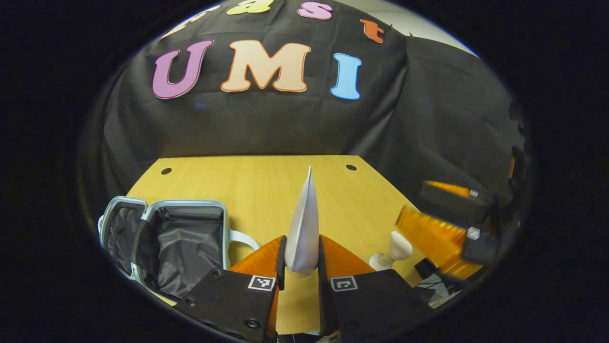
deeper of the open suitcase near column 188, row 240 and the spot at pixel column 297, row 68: the spot at pixel column 297, row 68
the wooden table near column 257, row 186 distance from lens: 0.469 m
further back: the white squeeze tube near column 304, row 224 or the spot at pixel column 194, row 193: the spot at pixel column 194, row 193
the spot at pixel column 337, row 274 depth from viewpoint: 0.073 m
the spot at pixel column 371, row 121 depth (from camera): 0.722 m
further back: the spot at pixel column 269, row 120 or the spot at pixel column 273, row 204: the spot at pixel column 269, row 120
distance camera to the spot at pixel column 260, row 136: 0.608 m
